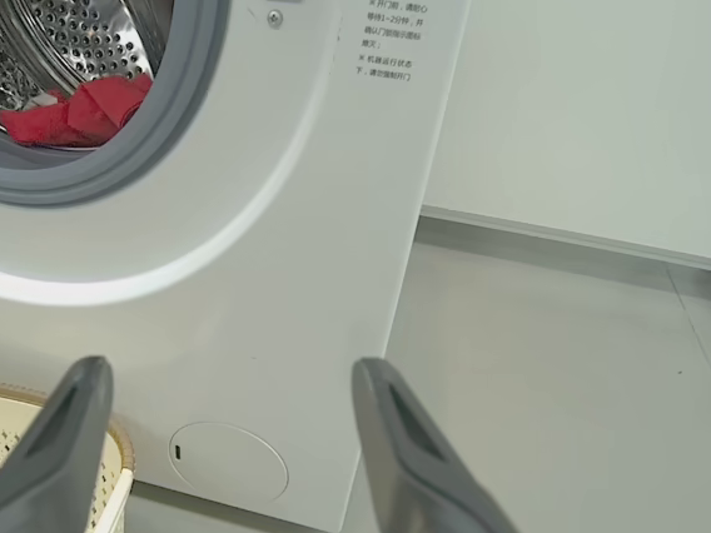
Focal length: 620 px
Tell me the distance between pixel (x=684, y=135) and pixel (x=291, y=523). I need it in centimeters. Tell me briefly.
Close to 72.5 centimetres.
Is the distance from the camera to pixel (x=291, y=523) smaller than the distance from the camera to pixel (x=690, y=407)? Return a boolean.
True
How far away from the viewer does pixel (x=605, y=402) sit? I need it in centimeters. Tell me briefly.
Maybe 79.3 centimetres.
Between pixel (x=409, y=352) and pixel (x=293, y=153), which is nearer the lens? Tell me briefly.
pixel (x=293, y=153)
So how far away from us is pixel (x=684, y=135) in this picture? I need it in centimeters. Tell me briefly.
I'd estimate 92.9 centimetres.
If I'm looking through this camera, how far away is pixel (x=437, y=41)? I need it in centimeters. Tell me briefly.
Somewhere near 33.4 centimetres.
